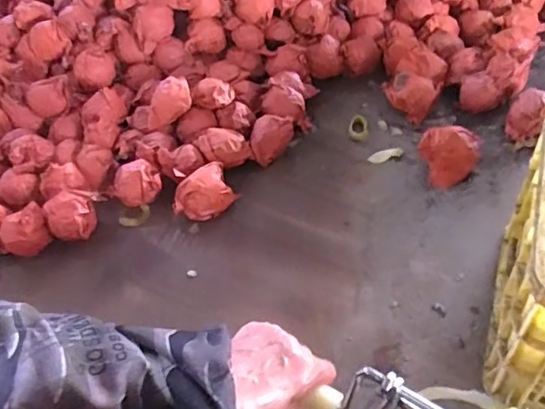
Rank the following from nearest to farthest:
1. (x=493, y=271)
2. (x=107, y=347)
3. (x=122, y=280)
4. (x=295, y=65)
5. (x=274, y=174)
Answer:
(x=107, y=347) → (x=493, y=271) → (x=122, y=280) → (x=274, y=174) → (x=295, y=65)

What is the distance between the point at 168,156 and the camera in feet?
3.54

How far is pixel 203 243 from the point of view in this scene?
40.35 inches

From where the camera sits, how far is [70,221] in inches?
38.79

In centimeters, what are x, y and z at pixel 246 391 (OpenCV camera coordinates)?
(-2.2, 15.8, 45.7)

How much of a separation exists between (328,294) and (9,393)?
0.63 metres

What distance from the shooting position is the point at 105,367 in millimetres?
391

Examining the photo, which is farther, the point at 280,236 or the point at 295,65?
the point at 295,65

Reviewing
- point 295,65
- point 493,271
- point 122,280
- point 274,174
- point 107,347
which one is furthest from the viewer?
point 295,65

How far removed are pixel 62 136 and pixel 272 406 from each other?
35.56 inches

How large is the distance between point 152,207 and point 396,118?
1.810 ft

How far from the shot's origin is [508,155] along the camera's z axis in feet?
3.57

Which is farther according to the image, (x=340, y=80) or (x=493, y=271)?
(x=340, y=80)

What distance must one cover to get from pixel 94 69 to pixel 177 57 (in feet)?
0.63

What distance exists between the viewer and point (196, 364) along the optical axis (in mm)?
408

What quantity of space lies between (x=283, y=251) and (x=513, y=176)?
18.14 inches

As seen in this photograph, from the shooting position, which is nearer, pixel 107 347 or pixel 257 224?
pixel 107 347

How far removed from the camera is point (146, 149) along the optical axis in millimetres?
1088

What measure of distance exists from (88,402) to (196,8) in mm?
1051

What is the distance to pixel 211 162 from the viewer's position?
1073 mm

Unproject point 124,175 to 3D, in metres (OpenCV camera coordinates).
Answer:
(-0.290, -0.057, 1.059)

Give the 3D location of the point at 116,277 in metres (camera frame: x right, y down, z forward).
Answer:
(-0.290, 0.135, 1.002)

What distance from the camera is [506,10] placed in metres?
1.31
